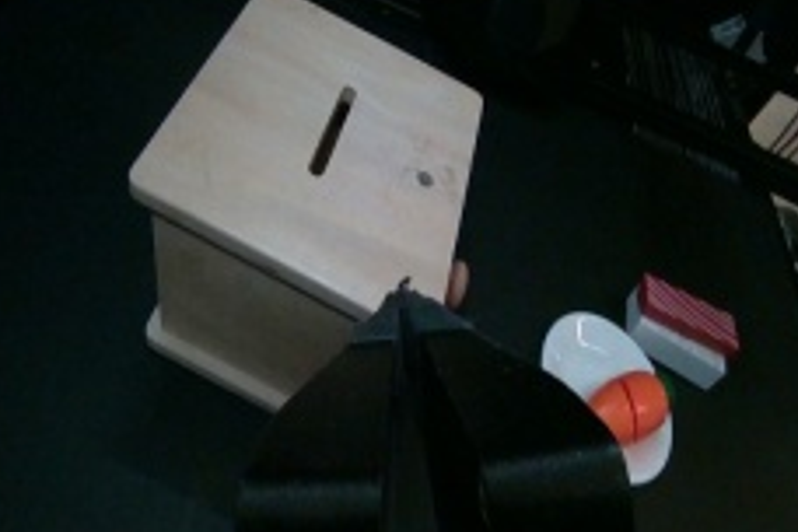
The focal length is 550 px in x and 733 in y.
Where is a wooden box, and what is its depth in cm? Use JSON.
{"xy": [313, 166], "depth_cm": 27.8}
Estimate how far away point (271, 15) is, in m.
0.318
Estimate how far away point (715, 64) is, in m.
0.682
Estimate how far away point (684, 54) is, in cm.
67.5
